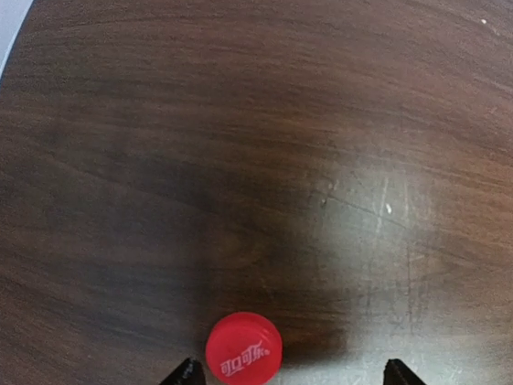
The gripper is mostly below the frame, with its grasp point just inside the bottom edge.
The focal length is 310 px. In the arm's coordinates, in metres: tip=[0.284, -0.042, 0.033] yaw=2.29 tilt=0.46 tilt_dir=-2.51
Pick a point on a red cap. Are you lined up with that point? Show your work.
Red cap: at (244, 350)
Where the gripper would land: (291, 347)
Gap right in the image ≈ -0.018 m
Gap up in the image ≈ 0.004 m
Image right, in the arm's axes = (cos(yaw), sin(yaw)) = (cos(2.29), sin(2.29)) = (-0.659, 0.752)
Image up, in the arm's axes = (-sin(yaw), cos(yaw)) = (-0.752, -0.659)
Move = gap right × image right + gap up × image up = -0.018 × (-0.659, 0.752) + 0.004 × (-0.752, -0.659) = (0.009, -0.016) m
Goal = tip + move = (0.284, -0.042) + (0.009, -0.016) = (0.293, -0.058) m
Distance to move = √(0.009² + (-0.016)²) = 0.018 m
Lined up (within 0.02 m)? 0.018 < 0.02, so yes
